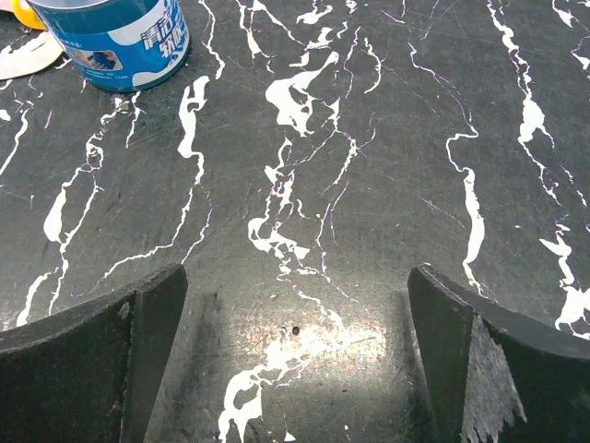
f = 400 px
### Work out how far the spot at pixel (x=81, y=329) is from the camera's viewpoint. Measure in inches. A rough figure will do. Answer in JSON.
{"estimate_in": 3}

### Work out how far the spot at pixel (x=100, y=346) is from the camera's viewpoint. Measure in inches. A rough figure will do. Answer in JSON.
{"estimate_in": 4}

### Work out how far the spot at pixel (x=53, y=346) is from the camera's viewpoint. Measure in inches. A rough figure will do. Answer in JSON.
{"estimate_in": 3}

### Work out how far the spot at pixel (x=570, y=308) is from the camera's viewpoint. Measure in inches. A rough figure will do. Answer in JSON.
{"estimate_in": 6}

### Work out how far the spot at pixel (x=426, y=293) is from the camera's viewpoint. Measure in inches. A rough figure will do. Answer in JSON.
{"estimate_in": 5}

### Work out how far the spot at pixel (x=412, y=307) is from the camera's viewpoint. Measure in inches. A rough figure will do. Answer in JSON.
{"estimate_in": 6}

